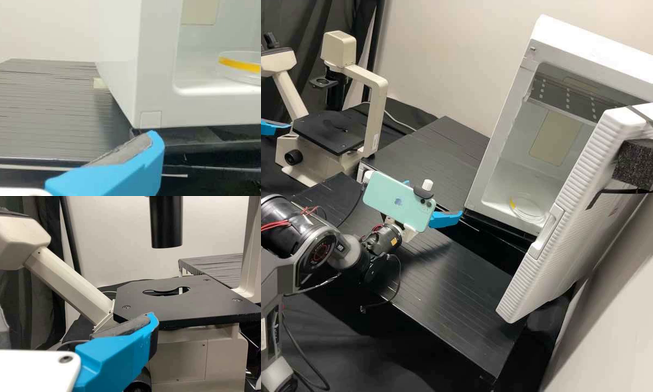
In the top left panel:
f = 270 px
Query: How far is the point at <235, 98> from the point at <132, 70> in mm?
Result: 92 millimeters
Query: Is the point at <116, 0> located more distant from the camera compared to the point at <222, 18>? True or false?
Result: False
Query: Depth of the point at <119, 53> minus depth of the point at <235, 98> in mm?
Result: 36 millimeters
Query: Where along the depth axis is the point at <132, 70>, counting from the camera in mm?
Result: 230 millimeters
